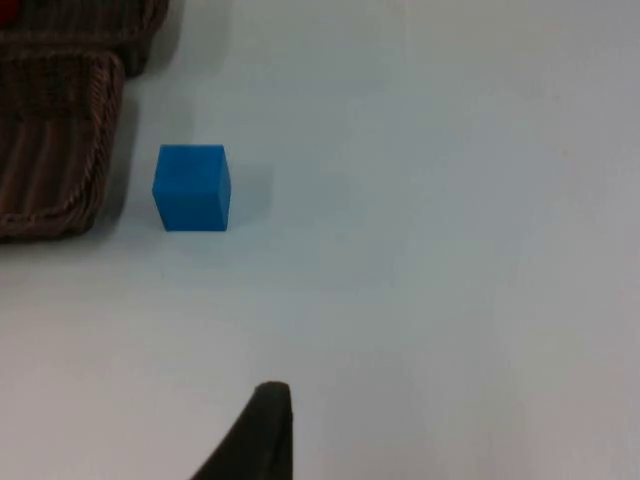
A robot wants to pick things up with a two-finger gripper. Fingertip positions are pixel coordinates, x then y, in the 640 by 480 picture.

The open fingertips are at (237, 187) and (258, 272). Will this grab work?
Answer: No

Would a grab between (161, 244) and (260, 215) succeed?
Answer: No

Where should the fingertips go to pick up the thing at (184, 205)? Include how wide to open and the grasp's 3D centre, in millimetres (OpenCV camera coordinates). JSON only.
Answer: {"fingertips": [[147, 209], [240, 179]], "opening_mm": 77, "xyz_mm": [-98, -50, 484]}

